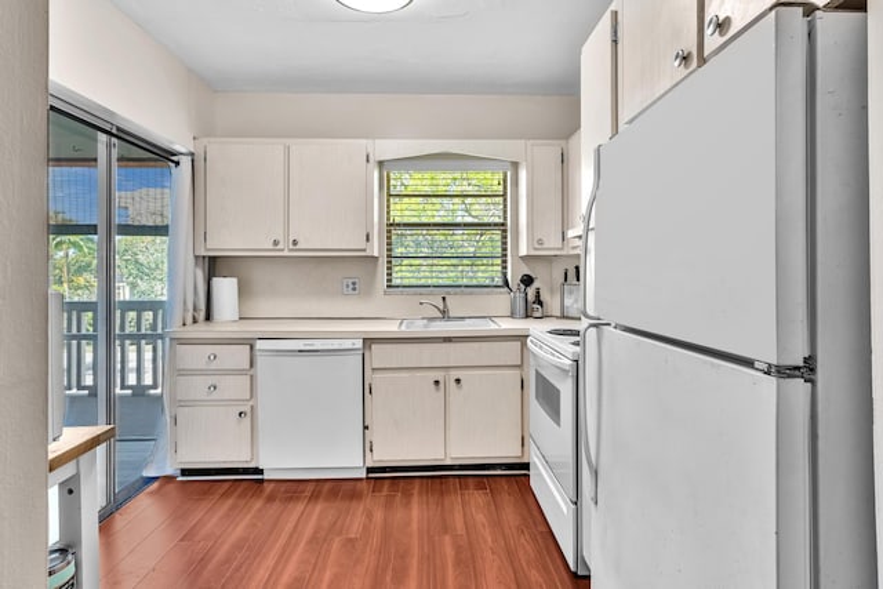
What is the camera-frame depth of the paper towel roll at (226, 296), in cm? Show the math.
Edges: (225, 276), (224, 321)
Actual size across the view ≈ 28.7 cm
Apparent size = √((225 - 224)² + (321 - 276)²) = 45 px
Focal length ≈ 520 px
Distance from the camera = focal length × actual size / apparent size = 520 × 28.7 / 45 = 331.6 cm
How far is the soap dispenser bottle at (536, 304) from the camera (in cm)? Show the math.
Edges: (537, 287), (536, 318)
Actual size across the view ≈ 21.3 cm
Apparent size = √((537 - 536)² + (318 - 287)²) = 31 px
Distance from the camera = focal length × actual size / apparent size = 520 × 21.3 / 31 = 357.3 cm
